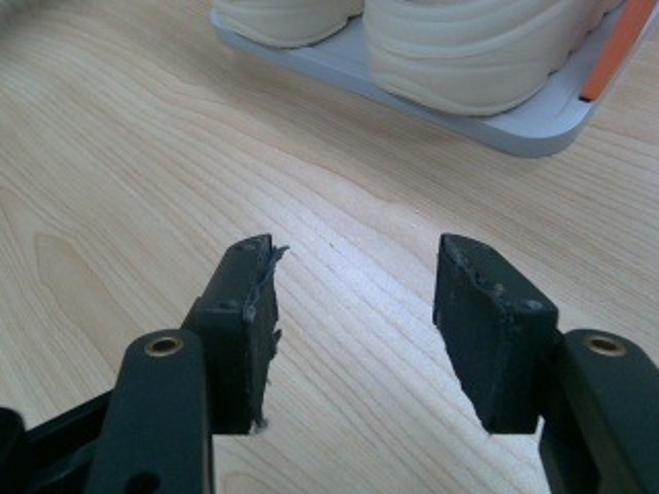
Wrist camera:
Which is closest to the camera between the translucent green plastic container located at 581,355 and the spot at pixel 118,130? I can't answer that: there isn't a translucent green plastic container in the photo.
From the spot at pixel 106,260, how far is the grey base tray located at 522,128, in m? Measured in 3D, the distance from the spot at pixel 106,260 to the grey base tray located at 522,128 is 0.209 m.
